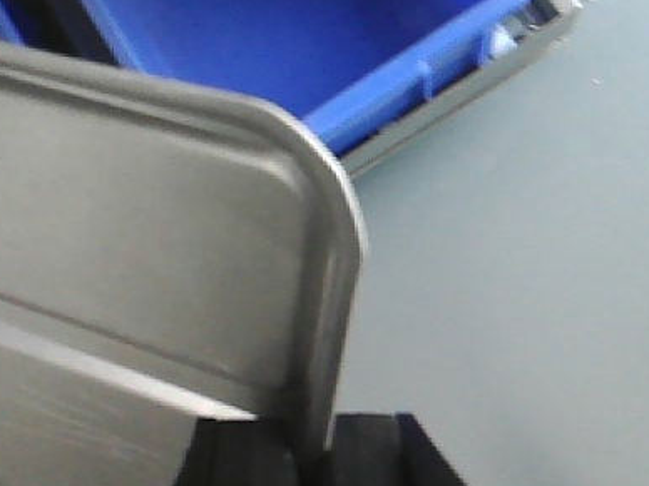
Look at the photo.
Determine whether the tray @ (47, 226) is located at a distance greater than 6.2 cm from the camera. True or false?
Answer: True
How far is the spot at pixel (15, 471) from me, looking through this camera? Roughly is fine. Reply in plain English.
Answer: Estimated at 15 cm.
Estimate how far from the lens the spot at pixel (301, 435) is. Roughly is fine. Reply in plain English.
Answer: The depth is 11 cm.
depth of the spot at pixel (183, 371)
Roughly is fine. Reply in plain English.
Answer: Its depth is about 13 cm.
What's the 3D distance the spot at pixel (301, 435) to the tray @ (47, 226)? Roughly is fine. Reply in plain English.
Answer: My estimate is 6 cm.
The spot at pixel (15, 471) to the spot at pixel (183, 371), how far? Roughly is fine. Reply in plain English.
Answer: 4 cm or so.
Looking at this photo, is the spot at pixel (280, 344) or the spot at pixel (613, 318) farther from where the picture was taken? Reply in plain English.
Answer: The spot at pixel (613, 318), I'd say.
